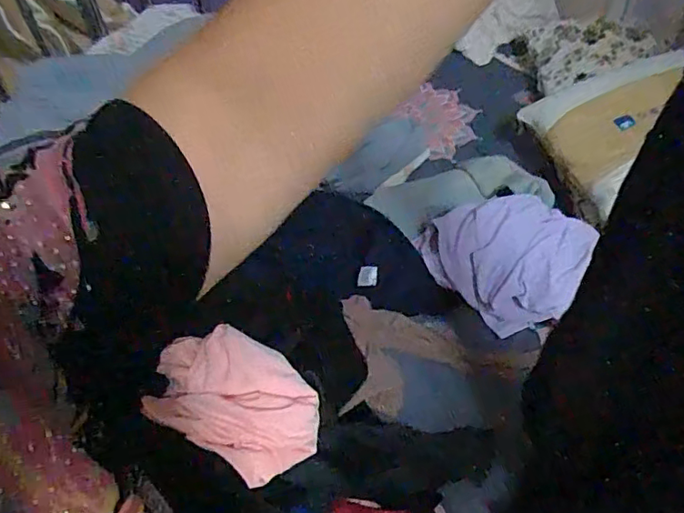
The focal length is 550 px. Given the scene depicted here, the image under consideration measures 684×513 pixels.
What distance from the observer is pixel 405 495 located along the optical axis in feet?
2.208

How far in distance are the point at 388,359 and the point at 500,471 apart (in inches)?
8.32

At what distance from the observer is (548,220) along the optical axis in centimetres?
84.1

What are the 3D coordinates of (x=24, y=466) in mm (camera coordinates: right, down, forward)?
(-115, 76, 199)

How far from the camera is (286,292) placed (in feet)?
2.610

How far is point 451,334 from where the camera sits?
841 millimetres

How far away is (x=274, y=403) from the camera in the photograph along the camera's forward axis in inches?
24.08

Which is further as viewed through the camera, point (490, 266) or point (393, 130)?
point (393, 130)

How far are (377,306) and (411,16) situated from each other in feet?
1.960

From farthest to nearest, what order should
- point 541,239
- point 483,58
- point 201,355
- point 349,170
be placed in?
point 483,58 > point 349,170 > point 541,239 > point 201,355

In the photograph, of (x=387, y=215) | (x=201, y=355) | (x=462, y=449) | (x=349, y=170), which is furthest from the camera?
(x=349, y=170)

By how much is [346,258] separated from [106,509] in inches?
26.03

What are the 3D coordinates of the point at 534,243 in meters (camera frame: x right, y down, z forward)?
(0.286, -0.020, 0.819)

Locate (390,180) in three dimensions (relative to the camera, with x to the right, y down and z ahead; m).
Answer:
(0.095, -0.148, 1.069)

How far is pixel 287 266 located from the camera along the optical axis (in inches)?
31.96

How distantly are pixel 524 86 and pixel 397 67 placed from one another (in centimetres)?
104.8

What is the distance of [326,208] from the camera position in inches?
34.55

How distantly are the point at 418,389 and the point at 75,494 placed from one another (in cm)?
61.8

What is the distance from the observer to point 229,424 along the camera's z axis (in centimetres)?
60.9

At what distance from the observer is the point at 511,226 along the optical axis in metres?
0.850

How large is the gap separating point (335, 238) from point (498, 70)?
729mm

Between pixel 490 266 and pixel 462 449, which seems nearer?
pixel 462 449
